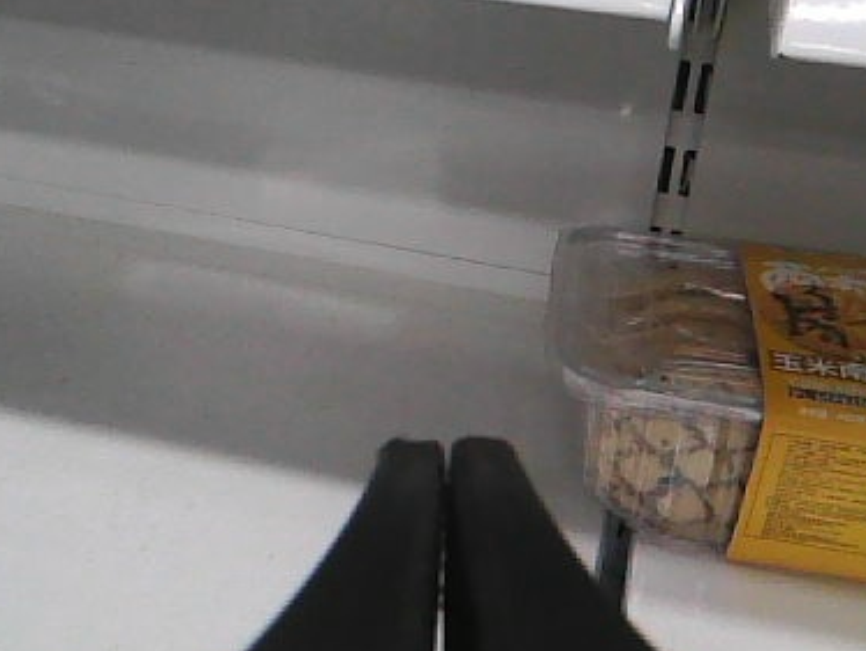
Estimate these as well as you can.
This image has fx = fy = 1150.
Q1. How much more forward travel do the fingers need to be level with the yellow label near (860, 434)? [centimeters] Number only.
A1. 27.6

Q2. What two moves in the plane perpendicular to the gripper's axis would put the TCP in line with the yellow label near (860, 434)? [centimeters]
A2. 15.8 to the right, 15.4 down

